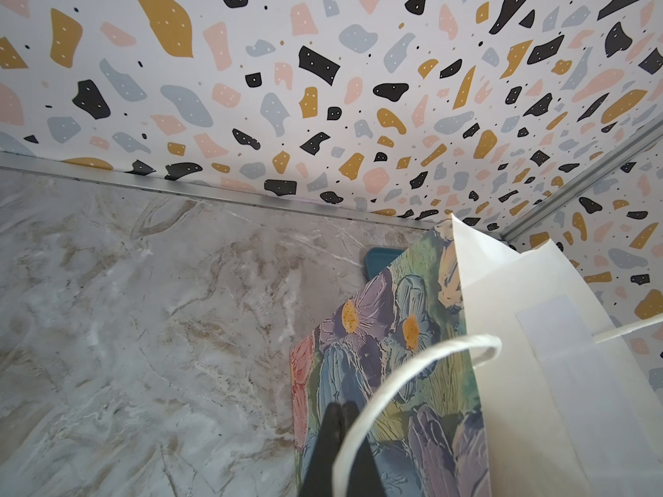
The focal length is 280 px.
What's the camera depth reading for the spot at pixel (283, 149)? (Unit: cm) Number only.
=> 43.8
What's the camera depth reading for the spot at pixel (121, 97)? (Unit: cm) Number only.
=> 33.8
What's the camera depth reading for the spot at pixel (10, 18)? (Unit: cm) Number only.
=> 27.0
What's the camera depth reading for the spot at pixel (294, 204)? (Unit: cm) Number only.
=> 49.5
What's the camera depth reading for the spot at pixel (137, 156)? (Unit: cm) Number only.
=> 39.8
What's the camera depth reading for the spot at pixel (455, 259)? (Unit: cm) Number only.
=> 13.7
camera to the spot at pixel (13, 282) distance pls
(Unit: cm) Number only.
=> 27.9
